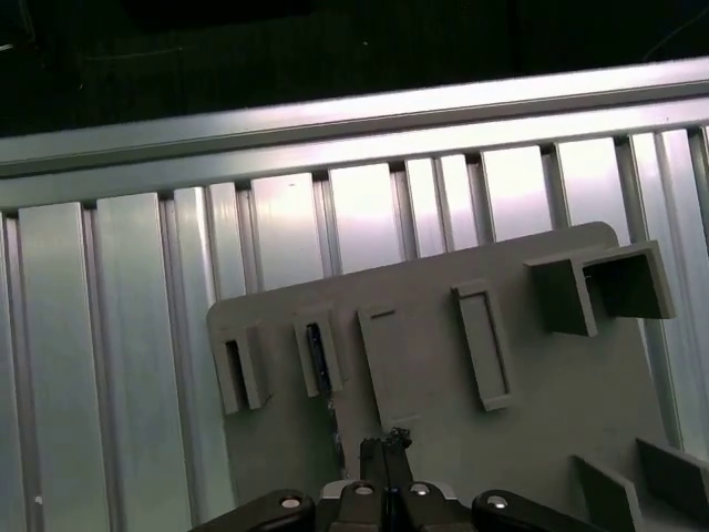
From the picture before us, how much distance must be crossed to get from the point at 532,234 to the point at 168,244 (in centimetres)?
18.4

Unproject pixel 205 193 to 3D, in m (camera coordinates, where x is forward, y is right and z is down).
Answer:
(0.223, -0.075, -0.040)

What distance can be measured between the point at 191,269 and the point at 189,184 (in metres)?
0.043

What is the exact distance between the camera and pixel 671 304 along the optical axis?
0.585 ft

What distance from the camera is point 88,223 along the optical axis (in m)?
0.222

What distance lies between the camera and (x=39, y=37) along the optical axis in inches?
39.76

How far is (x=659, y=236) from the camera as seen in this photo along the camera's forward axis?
225 millimetres

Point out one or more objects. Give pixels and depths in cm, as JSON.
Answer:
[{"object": "grey fixture plate", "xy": [532, 388], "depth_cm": 21.3}, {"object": "table", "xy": [134, 334], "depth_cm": 21.7}]

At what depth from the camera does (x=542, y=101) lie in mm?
226

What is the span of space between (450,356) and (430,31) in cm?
104.7

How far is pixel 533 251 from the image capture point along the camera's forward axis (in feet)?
0.712

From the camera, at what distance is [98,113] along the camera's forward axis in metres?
1.010

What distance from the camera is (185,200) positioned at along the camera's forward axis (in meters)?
0.221

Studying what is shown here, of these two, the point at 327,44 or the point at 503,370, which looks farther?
the point at 327,44

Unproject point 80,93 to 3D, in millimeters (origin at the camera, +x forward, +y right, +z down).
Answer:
(1011, -635, -416)

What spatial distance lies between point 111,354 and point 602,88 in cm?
28.5

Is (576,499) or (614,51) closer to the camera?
(576,499)

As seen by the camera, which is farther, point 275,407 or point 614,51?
point 614,51
